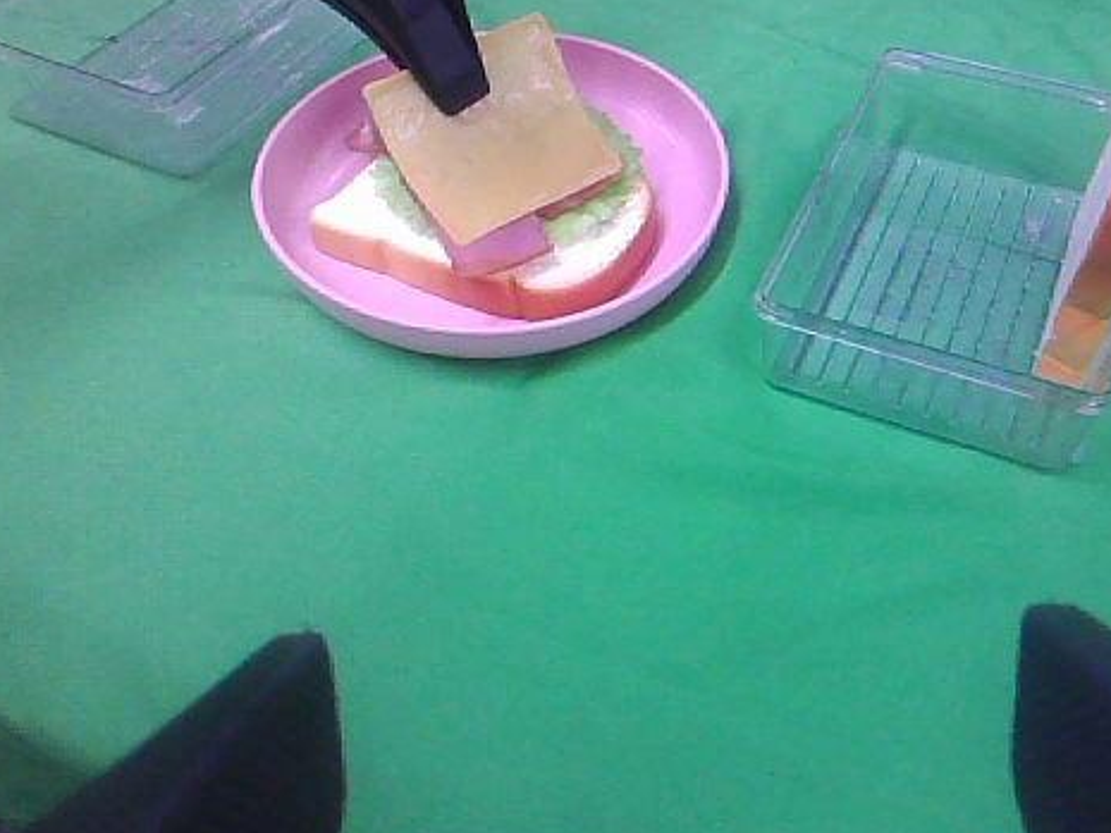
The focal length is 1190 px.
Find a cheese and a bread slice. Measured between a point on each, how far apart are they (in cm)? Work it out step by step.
Cheese: pixel (524, 149), depth ≈ 51.7 cm
Bread slice: pixel (369, 225), depth ≈ 50.3 cm
Gap across the image ≈ 7.3 cm
Depth gap = 51.7 − 50.3 = 1.4 cm
Distance = √(gap across the image² + depth gap²) = √(7.3² + 1.4²) = 7.4 cm
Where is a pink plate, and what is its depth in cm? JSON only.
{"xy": [307, 161], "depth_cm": 54.0}
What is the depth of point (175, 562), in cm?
42.2
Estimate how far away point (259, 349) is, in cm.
48.8
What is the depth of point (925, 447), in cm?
45.6
